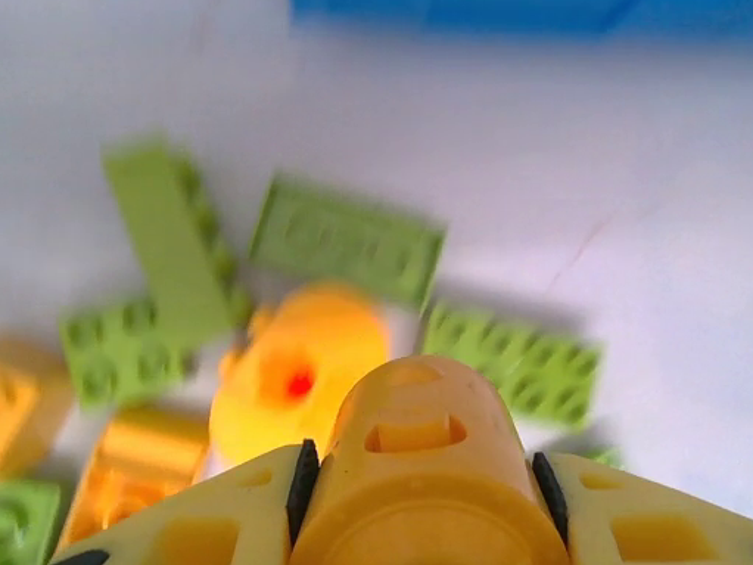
Prompt: Looking from the camera, on which side of the orange-yellow brick at (151, 453) would you fail to find the orange lego at (13, 396), left or right?
Response: right

Prompt: If I want to set a napkin beside the orange lego at (13, 396) on the side away from the orange-yellow brick at (151, 453), which side of the orange lego at (13, 396) is that in the image, left or right?
Response: left

Prompt: Reading the picture upward from its lower edge, which comes last, the orange lego at (13, 396) or the chunky green block at (317, 232)?
Response: the chunky green block

